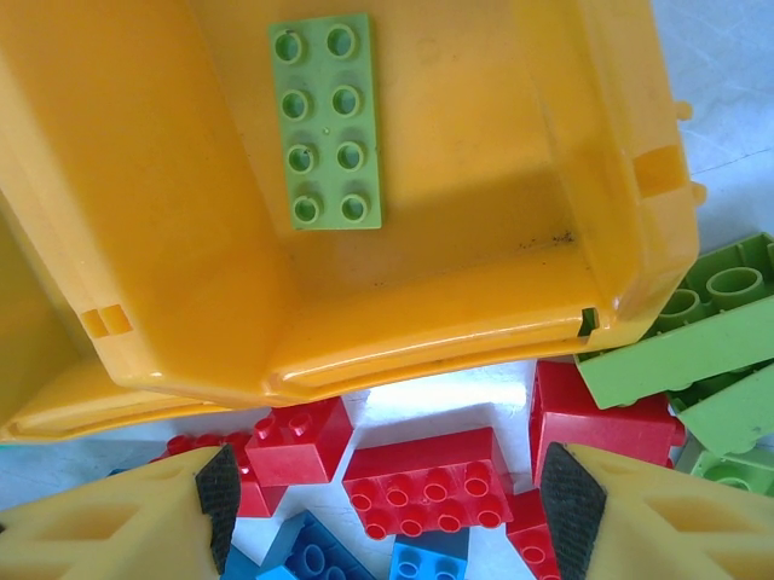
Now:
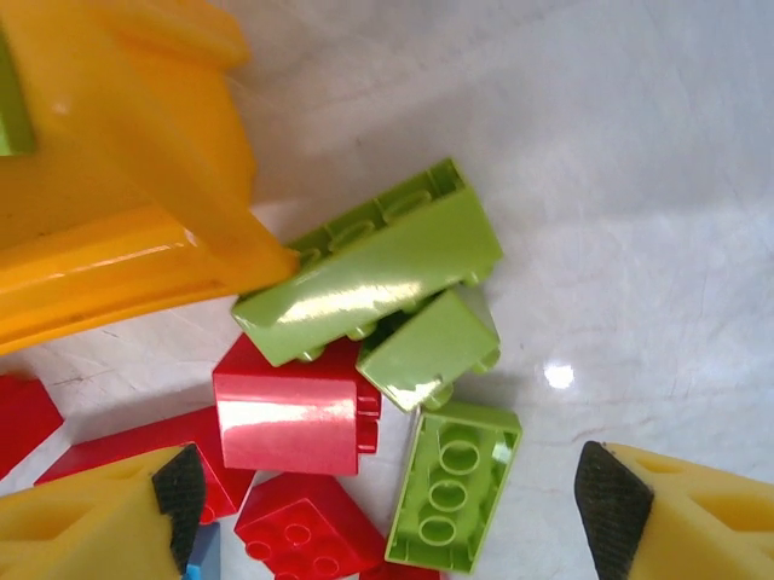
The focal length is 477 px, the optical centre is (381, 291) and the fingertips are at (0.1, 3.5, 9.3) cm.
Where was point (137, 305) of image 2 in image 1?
[501, 356]
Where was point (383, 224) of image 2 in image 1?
[710, 297]
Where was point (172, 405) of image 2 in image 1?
[450, 423]
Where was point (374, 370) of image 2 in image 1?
[692, 418]
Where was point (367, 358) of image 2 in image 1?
[685, 408]
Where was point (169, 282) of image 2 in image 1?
[544, 338]
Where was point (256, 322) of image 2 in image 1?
[597, 375]
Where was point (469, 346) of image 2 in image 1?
out of view
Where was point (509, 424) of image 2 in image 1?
out of view
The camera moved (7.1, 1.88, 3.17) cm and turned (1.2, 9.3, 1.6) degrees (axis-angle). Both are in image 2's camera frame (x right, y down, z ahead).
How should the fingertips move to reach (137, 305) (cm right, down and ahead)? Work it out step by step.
Match in image 1: (501, 356)
Lens distortion: small
With the camera's turn undone = (501, 356) rotated by (-1.2, -9.3, -1.6) degrees = (423, 362)
Parallax in x = 423 - 137 = 286 px
Pixels from centre = 423 - 381 = 42 px
Depth = (focal length × move right - pixels from centre × move ahead) / parallax = (477 × 7.1 - 42 × 3.17) / 286 = (3386.7 - 133.14) / 286 = 3253.56 / 286 = 11.4 cm
Right of the camera = (x - centre x) × depth / focal length = (137 - 381) × 11.4 / 477 = -5.8 cm
Down from the camera = (y - centre y) × depth / focal length = (305 - 291) × 11.4 / 477 = 0.3 cm
From the fingertips = (right, down, depth) - fingertips = (-5.8, 0.3, 11.4) - (0.1, 3.5, 9.3) = (-5.9, -3.2, 2.1) cm
Is that point where the fingertips would close? no
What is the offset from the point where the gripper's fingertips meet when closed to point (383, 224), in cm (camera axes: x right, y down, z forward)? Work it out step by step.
Match in image 1: (710, 297)
Lens distortion: small
With the camera's turn undone = (710, 297) rotated by (-1.2, -9.3, -1.6) degrees = (607, 299)
Parallax in x = 607 - 383 = 224 px
Pixels from centre = 607 - 381 = 226 px
Depth = (focal length × move right - pixels from centre × move ahead) / parallax = (477 × 7.1 - 226 × 3.17) / 224 = (3386.7 - 716.42) / 224 = 2670.28 / 224 = 11.9 cm
Right of the camera = (x - centre x) × depth / focal length = (383 - 381) × 11.9 / 477 = 0.0 cm
Down from the camera = (y - centre y) × depth / focal length = (224 - 291) × 11.9 / 477 = -1.7 cm
From the fingertips = (right, down, depth) - fingertips = (0.0, -1.7, 11.9) - (0.1, 3.5, 9.3) = (-0.1, -5.2, 2.6) cm
Is that point where the fingertips would close? no
